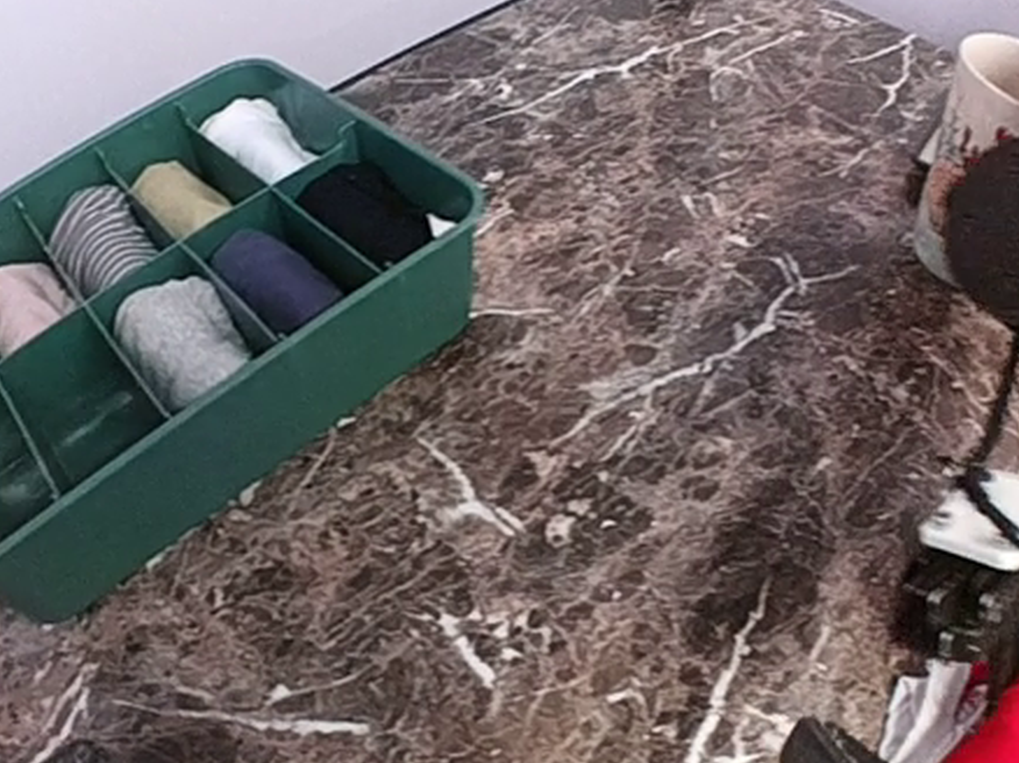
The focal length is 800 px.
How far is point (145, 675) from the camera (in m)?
0.324
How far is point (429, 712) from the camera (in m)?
0.307
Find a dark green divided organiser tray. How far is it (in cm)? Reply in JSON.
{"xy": [63, 431], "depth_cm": 39.6}
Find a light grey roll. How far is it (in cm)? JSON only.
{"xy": [175, 329], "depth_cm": 37.0}
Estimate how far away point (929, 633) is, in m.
0.194
